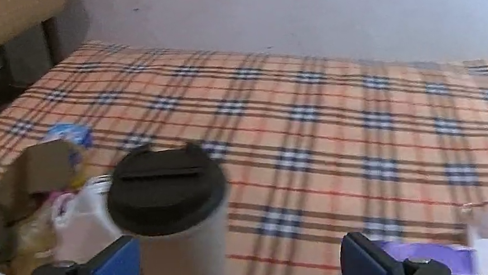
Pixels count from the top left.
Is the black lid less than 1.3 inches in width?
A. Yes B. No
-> B.
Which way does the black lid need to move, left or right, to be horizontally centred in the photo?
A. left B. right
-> B.
